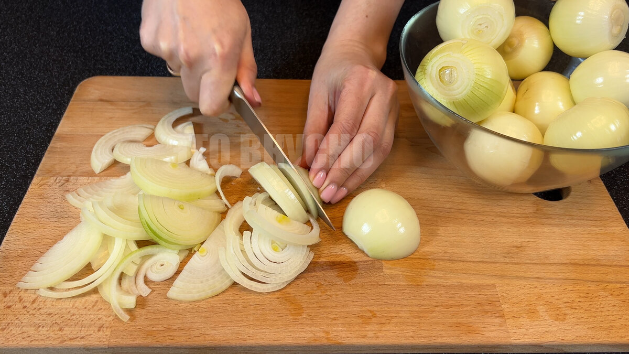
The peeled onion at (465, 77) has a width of 3 inches.
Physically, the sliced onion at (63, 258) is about 3 inches in length.
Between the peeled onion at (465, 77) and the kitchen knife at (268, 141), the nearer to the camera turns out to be the peeled onion.
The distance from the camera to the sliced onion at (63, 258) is 19 inches.
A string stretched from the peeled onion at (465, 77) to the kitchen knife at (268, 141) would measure 7 inches.
